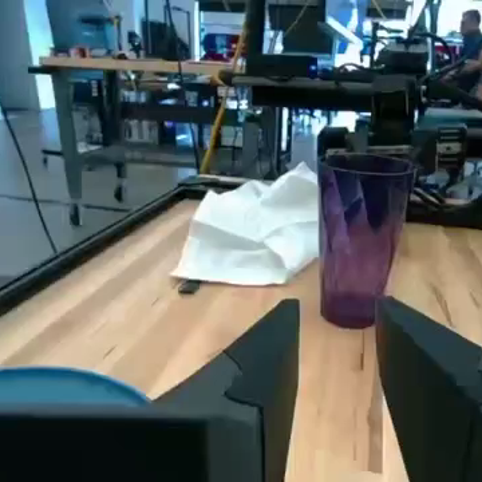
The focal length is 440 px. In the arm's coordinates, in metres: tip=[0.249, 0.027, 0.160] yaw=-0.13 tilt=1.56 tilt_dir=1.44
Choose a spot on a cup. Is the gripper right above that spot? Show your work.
Cup: at (366, 180)
Going straight down, the gripper lands: below the image
Gap right in the image ≈ 0.046 m
Gap up in the image ≈ 0.266 m
Image right, in the arm's axes = (cos(yaw), sin(yaw)) = (cos(-0.13), sin(-0.13)) = (0.992, -0.130)
Image up, in the arm's axes = (-sin(yaw), cos(yaw)) = (0.130, 0.992)
Move = gap right * image right + gap up * image up = 0.046 * (0.992, -0.130) + 0.266 * (0.130, 0.992) = (0.080, 0.258) m
New position = tip + move = (0.249, 0.027) + (0.080, 0.258) = (0.329, 0.285) m
Distance to move = sqrt(0.080^2 + 0.258^2) = 0.270 m
Lined up (within 0.02 m)? 0.270 >= 0.02, so no
